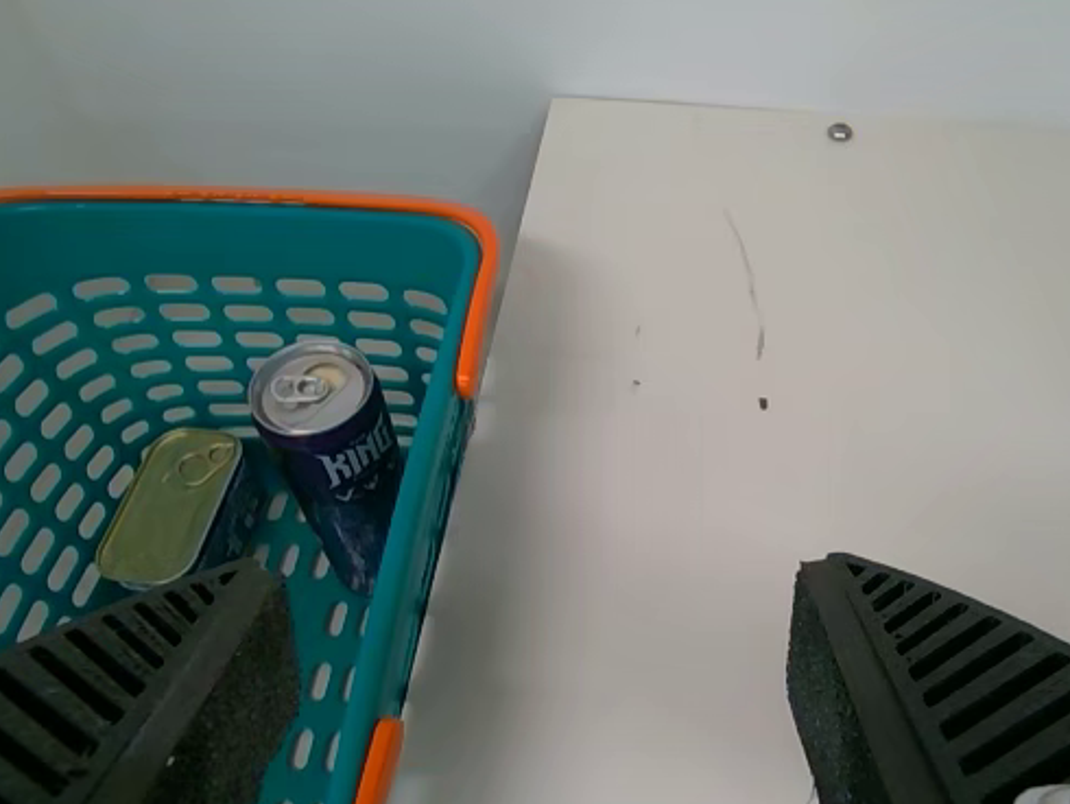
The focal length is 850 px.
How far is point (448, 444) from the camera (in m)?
0.314
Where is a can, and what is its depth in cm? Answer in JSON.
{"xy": [317, 398], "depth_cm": 37.2}
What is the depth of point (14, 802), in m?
0.073
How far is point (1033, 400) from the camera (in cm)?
38.5
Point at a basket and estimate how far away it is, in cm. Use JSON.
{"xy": [84, 322], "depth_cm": 44.2}
